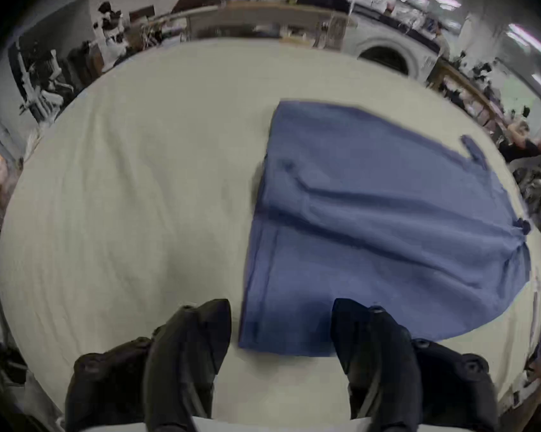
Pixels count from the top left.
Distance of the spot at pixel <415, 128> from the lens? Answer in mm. Approximately 247 mm
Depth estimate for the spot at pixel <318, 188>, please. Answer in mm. Approximately 157 mm
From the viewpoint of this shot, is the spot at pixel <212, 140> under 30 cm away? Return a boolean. True
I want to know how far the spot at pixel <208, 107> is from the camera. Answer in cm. Approximately 21.4 cm
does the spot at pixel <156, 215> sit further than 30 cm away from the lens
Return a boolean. False
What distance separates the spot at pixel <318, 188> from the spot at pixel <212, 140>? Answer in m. Approximately 0.124 m
